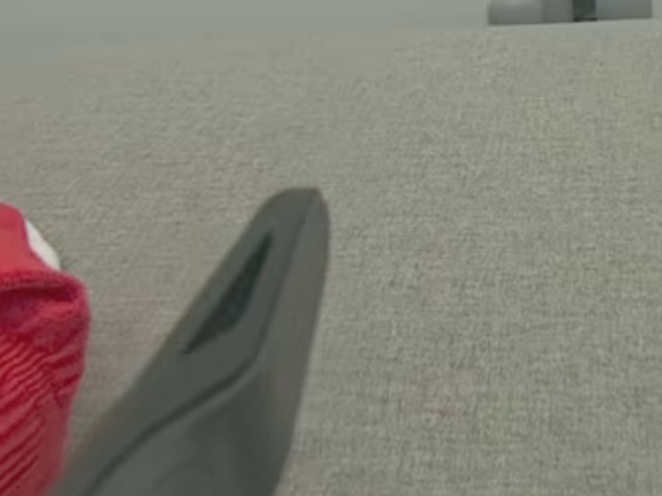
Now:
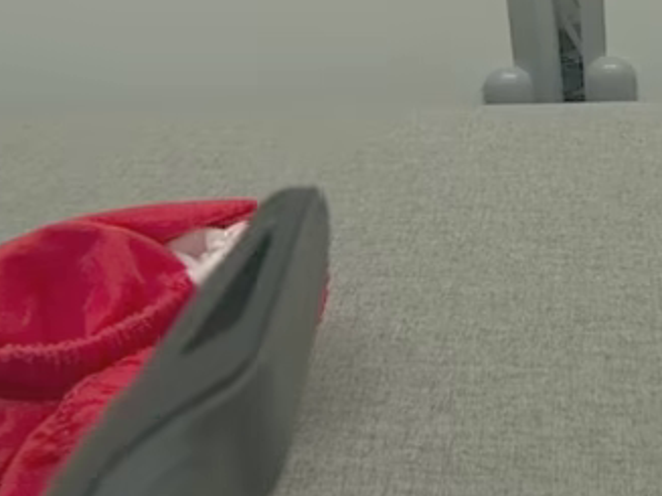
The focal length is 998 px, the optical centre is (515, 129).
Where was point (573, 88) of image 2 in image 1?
[584, 9]
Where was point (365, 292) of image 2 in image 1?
[371, 234]
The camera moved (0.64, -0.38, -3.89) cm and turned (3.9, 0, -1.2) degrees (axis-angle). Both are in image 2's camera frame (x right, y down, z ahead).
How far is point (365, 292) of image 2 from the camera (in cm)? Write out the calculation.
Same point in image 1: (371, 234)
Lens distortion: small
Without the rotation = (371, 234) rotated by (-3.9, 0, 1.2) degrees = (367, 300)
Parallax in y = 300 - 292 = 8 px, too small to triangulate
Depth by eye: about 32.5 cm
